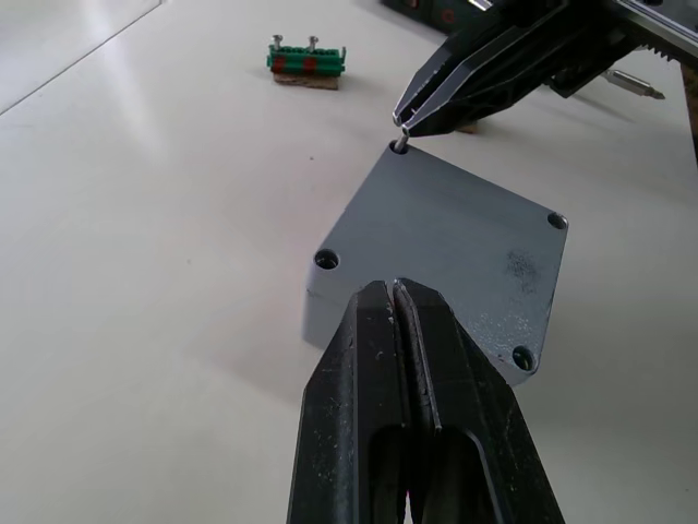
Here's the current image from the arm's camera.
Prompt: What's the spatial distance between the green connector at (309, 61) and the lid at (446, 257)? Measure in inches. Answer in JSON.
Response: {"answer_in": 7.5}

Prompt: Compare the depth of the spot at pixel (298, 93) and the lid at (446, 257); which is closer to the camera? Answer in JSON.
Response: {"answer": "lid at (446, 257)"}

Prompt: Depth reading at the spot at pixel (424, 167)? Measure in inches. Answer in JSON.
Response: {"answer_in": 6.5}

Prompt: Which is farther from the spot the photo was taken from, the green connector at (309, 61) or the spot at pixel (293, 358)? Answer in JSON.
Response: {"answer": "green connector at (309, 61)"}

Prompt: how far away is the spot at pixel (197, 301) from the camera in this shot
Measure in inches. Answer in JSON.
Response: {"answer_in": 7.4}

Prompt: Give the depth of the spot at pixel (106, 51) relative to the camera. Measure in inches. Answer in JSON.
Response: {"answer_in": 10.7}

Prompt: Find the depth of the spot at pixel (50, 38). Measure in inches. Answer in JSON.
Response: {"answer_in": 10.6}

